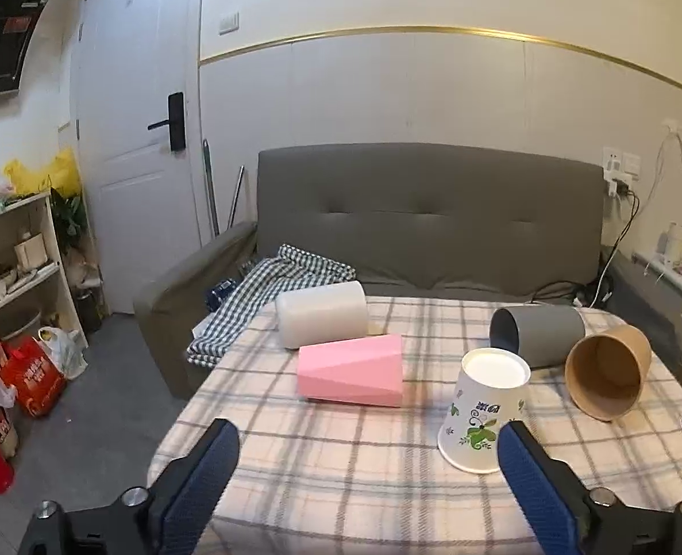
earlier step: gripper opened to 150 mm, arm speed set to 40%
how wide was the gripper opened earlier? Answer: 150 mm
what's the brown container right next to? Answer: it's next to the dark grey container lying on its side.
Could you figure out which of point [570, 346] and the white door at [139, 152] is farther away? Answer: The white door at [139, 152].
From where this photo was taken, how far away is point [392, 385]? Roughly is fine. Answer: Approximately 0.28 m.
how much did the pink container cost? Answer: can't tell from the photo
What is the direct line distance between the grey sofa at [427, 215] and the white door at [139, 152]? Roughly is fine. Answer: Approximately 1.27 m.
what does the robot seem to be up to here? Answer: it looks like it's about to pick up or sort the containers in front of it, though nothing is gripped yet.
